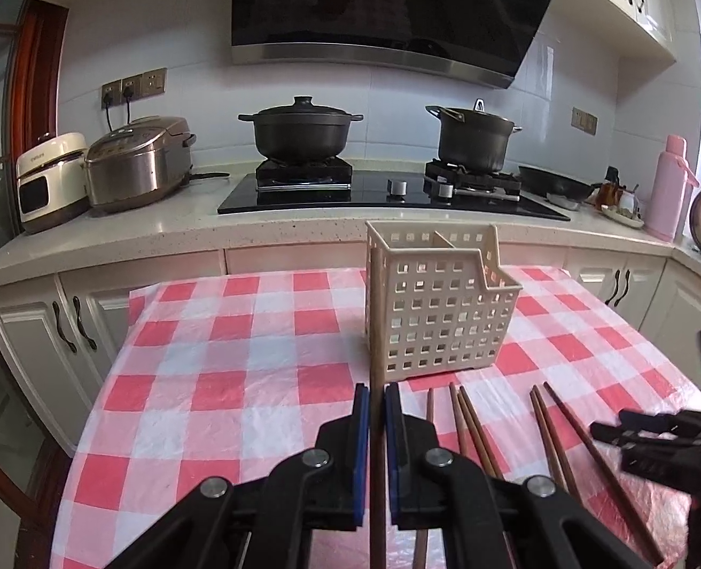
The z-distance from the camera to pixel (366, 88) is 95.0 cm.
The z-distance from the camera to pixel (117, 170) is 57.9 cm.
The z-distance from the camera to pixel (450, 88) is 98.0 cm.
The z-distance from the camera to pixel (191, 214) is 56.2 cm.
The z-distance from the camera to pixel (271, 452) is 24.9 cm.
